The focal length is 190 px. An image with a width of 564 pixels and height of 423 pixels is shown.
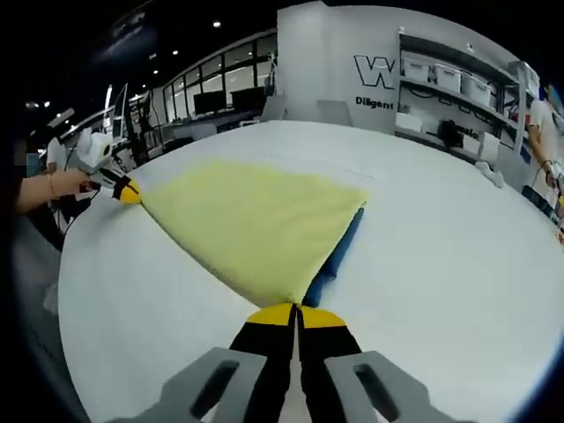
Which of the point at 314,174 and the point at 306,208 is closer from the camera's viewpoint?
the point at 306,208

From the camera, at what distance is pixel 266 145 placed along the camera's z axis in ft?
1.656

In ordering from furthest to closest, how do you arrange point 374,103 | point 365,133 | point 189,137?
point 189,137 > point 374,103 > point 365,133

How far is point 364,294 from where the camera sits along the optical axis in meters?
0.137

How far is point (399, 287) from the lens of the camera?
5.45 inches

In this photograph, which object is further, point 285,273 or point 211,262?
point 211,262

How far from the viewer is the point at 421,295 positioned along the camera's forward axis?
128mm

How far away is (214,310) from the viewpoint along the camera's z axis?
0.126m

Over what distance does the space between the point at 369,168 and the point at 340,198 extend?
0.177 meters

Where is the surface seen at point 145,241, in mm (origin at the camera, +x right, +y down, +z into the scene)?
(-194, 27, 188)

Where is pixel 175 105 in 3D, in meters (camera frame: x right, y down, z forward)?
(-3.734, -3.687, 4.213)

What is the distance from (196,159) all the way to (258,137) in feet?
0.808

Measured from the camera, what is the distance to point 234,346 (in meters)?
0.062

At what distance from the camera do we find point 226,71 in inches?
119.55

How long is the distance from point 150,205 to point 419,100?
8.725 feet

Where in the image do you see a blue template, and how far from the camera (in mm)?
[337, 257], 159 mm

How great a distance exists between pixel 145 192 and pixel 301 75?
260.2 centimetres

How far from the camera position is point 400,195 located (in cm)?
26.8
